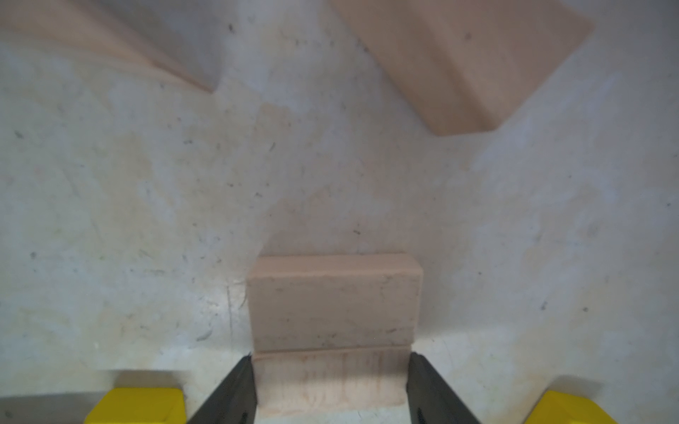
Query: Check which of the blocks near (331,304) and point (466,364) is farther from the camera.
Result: point (466,364)
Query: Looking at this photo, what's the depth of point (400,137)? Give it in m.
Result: 0.080 meters
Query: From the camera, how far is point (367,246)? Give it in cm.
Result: 9.2 centimeters
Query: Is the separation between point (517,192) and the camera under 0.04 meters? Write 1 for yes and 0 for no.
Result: 0
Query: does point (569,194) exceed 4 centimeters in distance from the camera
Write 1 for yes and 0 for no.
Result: 1
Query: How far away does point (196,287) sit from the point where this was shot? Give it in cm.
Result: 9.2 centimeters
